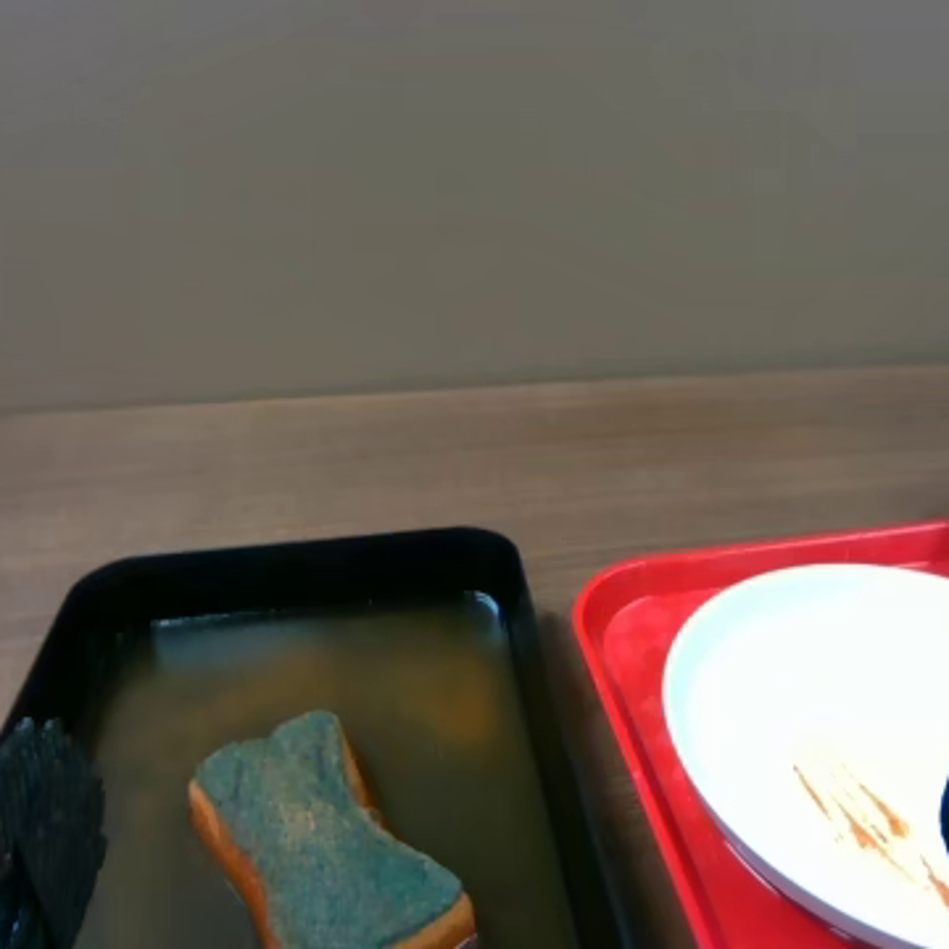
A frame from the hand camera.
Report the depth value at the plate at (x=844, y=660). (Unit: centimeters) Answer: 35 cm.
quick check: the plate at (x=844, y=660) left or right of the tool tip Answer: Right.
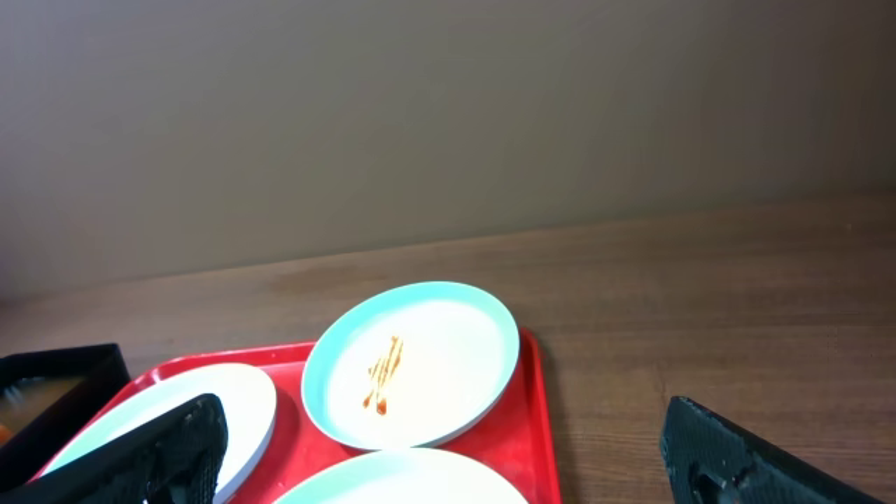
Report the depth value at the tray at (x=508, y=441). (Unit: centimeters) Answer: 31 cm.
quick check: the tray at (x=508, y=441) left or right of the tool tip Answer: Right.
